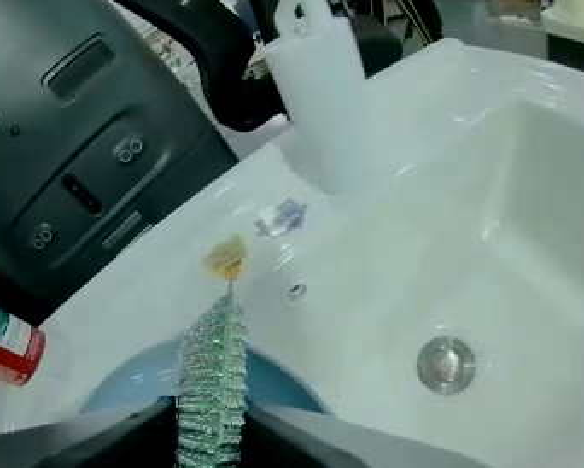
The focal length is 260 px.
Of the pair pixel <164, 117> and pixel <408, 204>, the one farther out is pixel <164, 117>.
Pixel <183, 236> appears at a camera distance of 0.224 m.
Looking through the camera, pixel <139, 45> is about 0.355 m away.
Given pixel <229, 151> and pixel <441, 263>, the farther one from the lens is pixel <229, 151>.
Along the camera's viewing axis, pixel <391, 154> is 0.222 m out.
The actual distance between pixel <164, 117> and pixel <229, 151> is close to 0.178 m.
